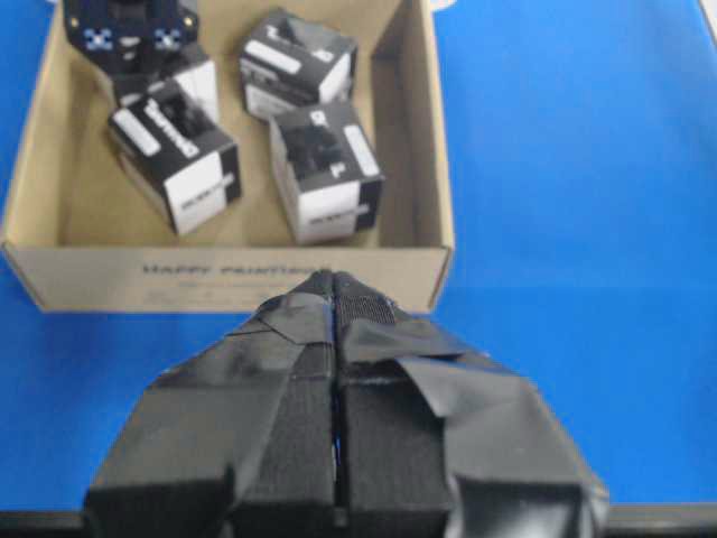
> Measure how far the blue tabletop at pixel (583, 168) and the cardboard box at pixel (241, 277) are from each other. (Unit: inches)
around 9.8 inches
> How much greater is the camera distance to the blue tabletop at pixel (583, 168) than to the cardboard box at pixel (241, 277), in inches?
around 4.0 inches
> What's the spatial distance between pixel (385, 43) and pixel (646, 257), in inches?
around 9.0 inches
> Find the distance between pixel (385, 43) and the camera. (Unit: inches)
around 19.9 inches
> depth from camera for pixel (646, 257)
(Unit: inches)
around 17.5 inches
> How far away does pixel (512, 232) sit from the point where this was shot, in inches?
around 17.6 inches
